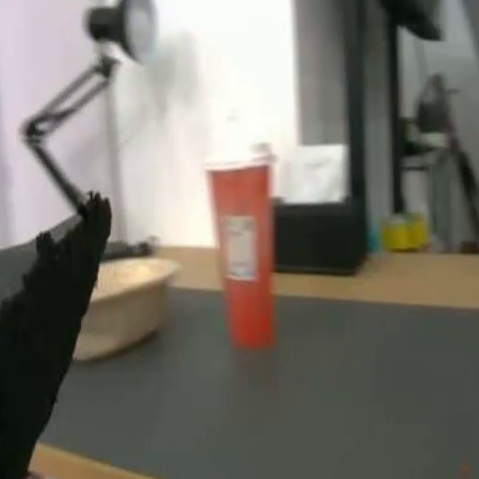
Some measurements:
[INFO] straight-line distance the cup at x=239, y=181 to the beige pulp bowl at x=128, y=304: 18.4 cm
[INFO] width (the cup): 6.6 cm
